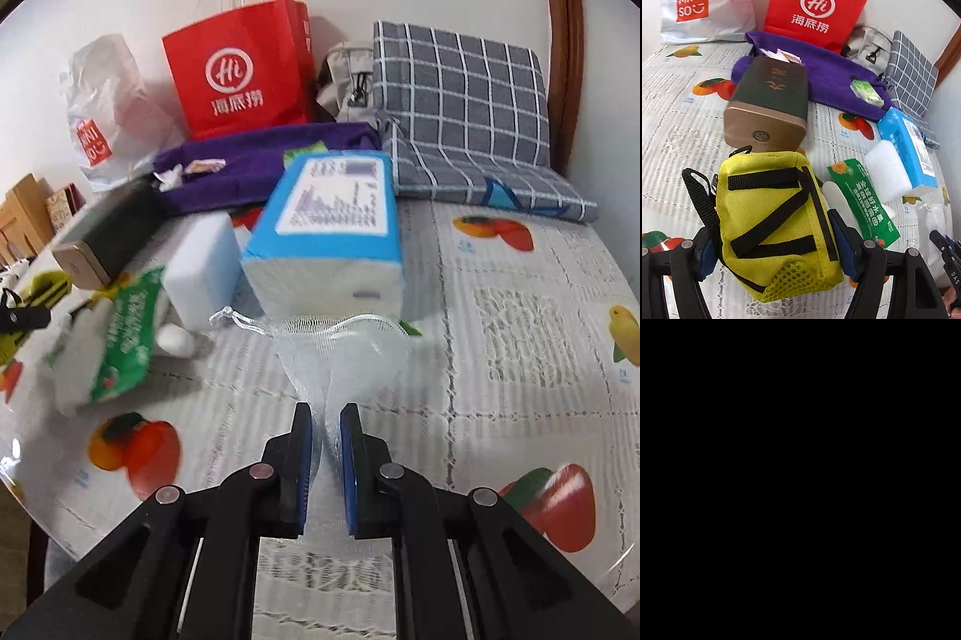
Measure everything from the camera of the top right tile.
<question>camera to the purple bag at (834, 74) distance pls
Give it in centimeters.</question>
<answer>36.1cm</answer>
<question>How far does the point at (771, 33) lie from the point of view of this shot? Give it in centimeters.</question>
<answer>31.4cm</answer>
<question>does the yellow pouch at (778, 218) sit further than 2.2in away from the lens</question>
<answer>yes</answer>
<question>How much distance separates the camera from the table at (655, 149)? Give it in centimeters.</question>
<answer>13.6cm</answer>
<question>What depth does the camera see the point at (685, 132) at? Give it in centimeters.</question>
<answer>16.2cm</answer>
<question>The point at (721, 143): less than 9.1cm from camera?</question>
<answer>no</answer>
